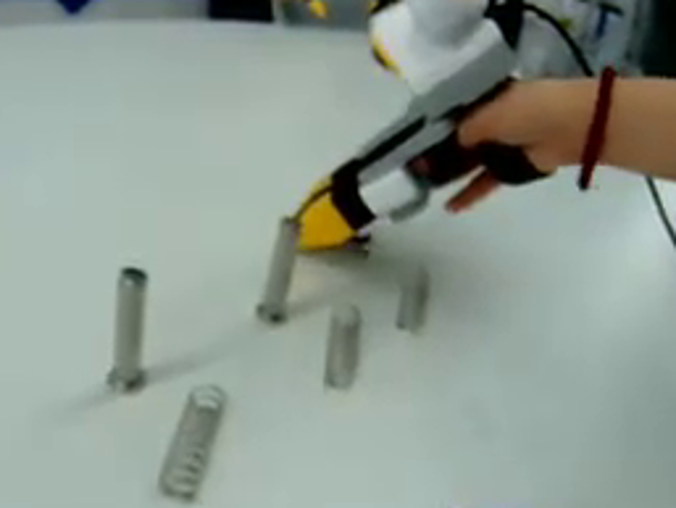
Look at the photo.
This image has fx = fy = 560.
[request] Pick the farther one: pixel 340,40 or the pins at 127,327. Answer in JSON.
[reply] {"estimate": "pixel 340,40"}
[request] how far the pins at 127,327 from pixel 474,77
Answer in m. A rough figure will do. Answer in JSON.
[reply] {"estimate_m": 0.22}
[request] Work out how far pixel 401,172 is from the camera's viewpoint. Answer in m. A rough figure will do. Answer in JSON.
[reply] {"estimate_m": 0.31}
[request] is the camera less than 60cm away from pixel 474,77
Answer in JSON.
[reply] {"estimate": true}
